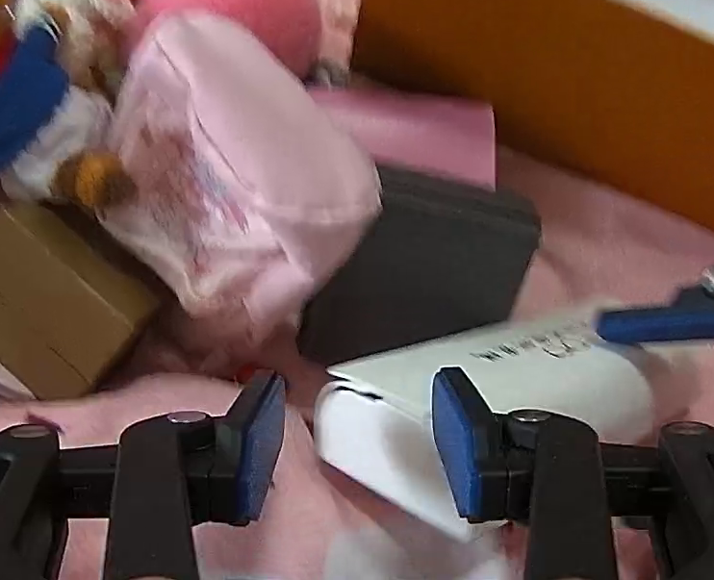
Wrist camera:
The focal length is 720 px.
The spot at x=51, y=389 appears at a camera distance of 0.231m.
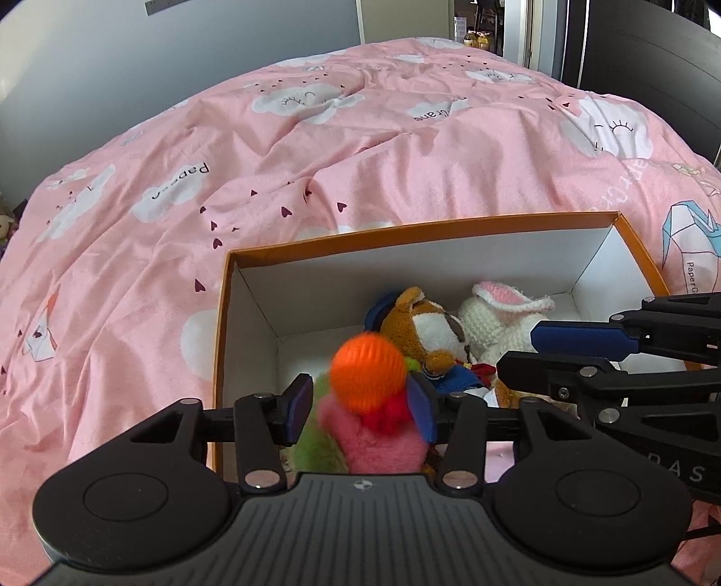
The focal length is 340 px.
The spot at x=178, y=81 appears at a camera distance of 1.297m.
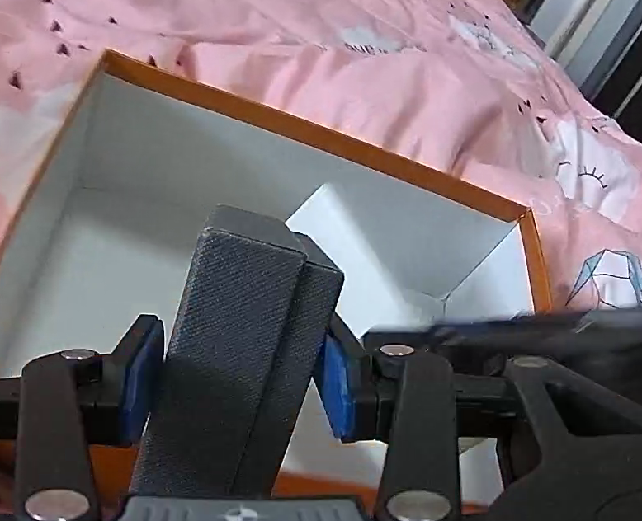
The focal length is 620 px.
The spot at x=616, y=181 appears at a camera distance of 0.668m.
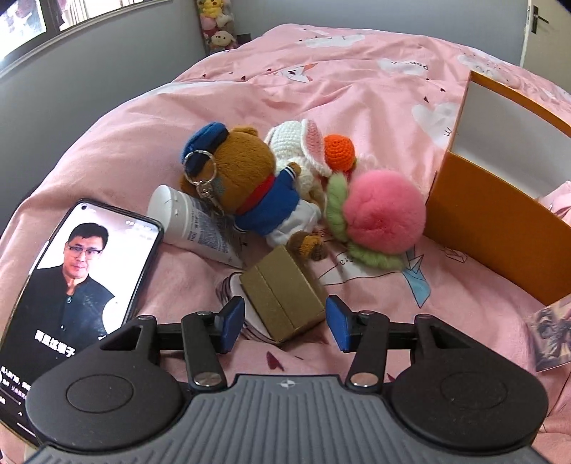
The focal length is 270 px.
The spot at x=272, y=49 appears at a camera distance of 0.650m.
